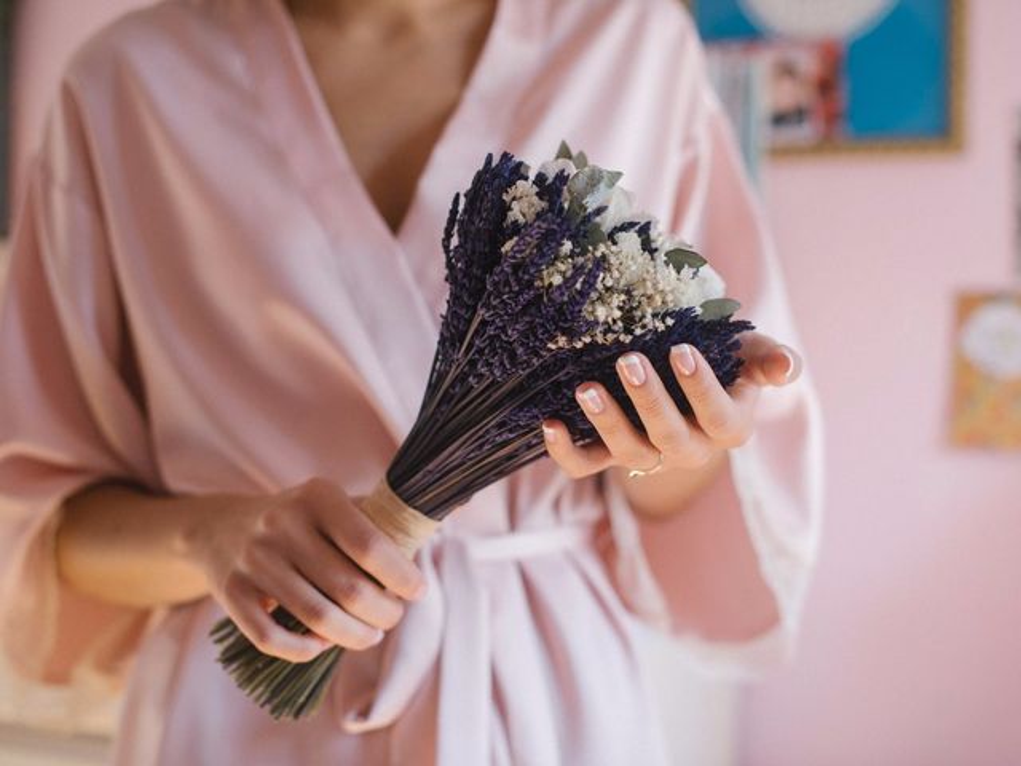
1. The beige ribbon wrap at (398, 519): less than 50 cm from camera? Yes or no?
No
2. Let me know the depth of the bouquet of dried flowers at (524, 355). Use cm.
Roughly 86 cm.
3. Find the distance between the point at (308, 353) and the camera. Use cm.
It's about 110 cm away.
